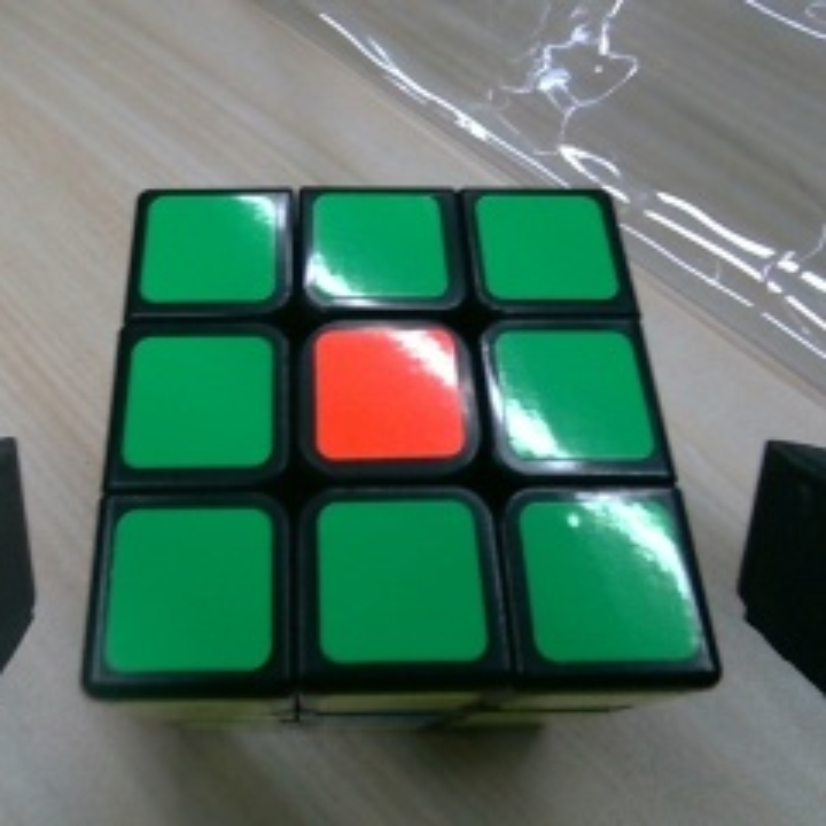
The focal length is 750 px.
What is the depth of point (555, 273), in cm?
8.2
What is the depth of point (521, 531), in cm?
7.0
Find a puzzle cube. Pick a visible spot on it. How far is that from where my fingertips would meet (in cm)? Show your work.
Where the fingertips would meet: pixel (378, 456), depth ≈ 11.2 cm
Puzzle cube: pixel (390, 428), depth ≈ 7.4 cm
Forward = object depth - fingertip depth = 7.4 - 11.2 = -3.8 cm
Right of the fingertips ≈ -0.2 cm
Down from the fingertips ≈ -0.5 cm
Straight-line distance = sqrt(forward^2 + right^2 + down^2) = sqrt((-3.8)^2 + (-0.2)^2 + (-0.5)^2) = 3.8 cm
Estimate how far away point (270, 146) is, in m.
0.167
